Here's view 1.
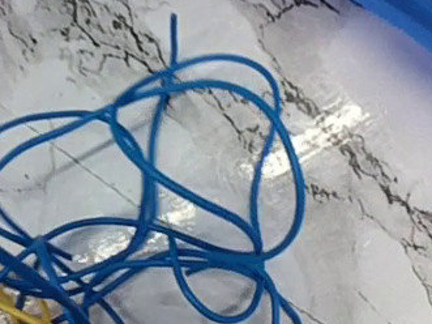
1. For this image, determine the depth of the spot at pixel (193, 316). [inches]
4.7 inches
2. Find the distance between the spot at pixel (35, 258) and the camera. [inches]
4.8 inches
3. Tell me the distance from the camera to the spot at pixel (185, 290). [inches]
4.7 inches
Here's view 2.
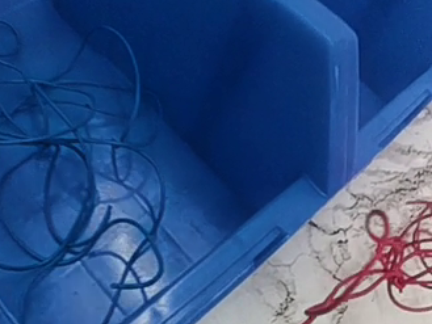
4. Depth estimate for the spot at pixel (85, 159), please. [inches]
8.4 inches
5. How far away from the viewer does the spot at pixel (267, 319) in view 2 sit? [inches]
8.1 inches
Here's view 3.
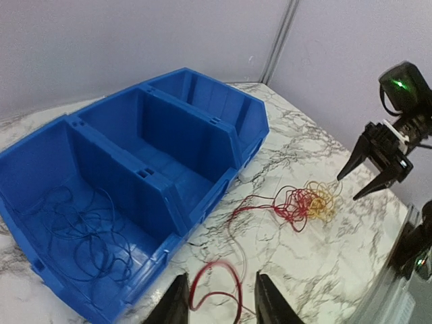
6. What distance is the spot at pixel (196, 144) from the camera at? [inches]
14.9 inches
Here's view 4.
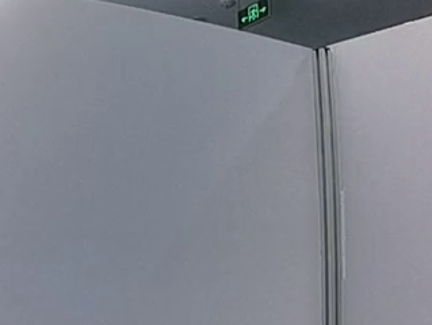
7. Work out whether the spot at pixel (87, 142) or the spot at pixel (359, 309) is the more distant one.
The spot at pixel (359, 309)
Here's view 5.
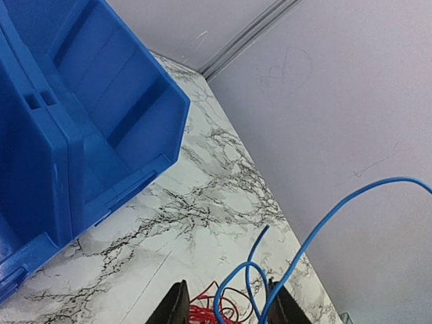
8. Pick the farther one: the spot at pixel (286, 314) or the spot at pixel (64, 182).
The spot at pixel (64, 182)
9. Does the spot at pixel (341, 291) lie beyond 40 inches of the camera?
No
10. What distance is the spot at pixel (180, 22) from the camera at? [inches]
21.0 inches
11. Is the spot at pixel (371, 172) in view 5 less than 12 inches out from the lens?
No
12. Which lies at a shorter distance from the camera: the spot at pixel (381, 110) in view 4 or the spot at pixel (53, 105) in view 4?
The spot at pixel (53, 105) in view 4
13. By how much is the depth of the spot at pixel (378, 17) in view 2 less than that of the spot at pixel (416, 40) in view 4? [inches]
19.9 inches
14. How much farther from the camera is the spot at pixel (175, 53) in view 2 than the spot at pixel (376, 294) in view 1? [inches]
3.4 inches
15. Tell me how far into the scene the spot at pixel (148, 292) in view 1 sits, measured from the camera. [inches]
4.8 inches
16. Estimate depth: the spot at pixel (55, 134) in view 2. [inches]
8.7 inches
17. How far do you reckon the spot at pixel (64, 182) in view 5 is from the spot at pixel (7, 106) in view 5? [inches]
2.2 inches
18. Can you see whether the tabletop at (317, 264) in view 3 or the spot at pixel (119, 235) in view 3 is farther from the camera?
The tabletop at (317, 264) in view 3
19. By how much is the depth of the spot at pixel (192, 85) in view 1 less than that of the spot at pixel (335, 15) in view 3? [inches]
17.8 inches
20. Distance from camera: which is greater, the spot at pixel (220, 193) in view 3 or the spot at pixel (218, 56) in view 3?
The spot at pixel (218, 56) in view 3
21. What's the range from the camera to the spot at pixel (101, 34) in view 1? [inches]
5.1 inches
